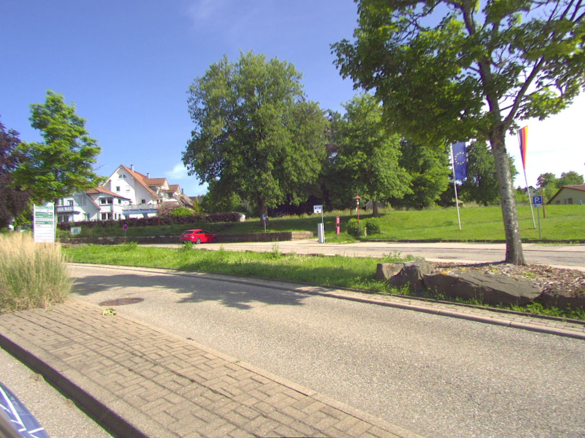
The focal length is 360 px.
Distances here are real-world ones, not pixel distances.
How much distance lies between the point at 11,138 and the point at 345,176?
48688mm

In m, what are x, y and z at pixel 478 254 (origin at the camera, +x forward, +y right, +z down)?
(17.49, 8.94, 1.66)

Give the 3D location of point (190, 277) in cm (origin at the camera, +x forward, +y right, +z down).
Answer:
(1063, -295, 164)

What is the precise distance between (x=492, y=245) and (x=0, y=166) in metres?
56.6

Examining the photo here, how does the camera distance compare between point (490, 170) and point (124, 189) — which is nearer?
point (490, 170)

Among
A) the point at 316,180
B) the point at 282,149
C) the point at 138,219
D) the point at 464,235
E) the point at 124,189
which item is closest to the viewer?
the point at 464,235

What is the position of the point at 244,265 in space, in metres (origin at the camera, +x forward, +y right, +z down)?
(11.39, -1.48, 1.41)

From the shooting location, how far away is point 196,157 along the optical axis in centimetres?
4097

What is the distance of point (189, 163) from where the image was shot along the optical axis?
4357 centimetres

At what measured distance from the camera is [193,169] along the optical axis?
130ft

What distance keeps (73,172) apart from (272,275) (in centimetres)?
2200

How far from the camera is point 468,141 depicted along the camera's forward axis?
26.4ft

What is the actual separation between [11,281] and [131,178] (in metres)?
80.3

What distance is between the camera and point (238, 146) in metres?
37.8

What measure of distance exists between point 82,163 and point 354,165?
23975 mm

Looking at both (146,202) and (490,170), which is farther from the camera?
(146,202)

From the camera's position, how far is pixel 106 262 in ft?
49.7

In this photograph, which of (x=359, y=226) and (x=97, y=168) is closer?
(x=97, y=168)

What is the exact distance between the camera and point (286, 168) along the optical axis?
118ft

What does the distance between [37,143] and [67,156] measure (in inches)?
86.0

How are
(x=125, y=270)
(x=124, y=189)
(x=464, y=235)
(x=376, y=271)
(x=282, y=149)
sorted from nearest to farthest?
1. (x=376, y=271)
2. (x=125, y=270)
3. (x=464, y=235)
4. (x=282, y=149)
5. (x=124, y=189)

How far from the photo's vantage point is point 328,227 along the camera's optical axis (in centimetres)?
4086

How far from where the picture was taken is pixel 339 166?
126 ft
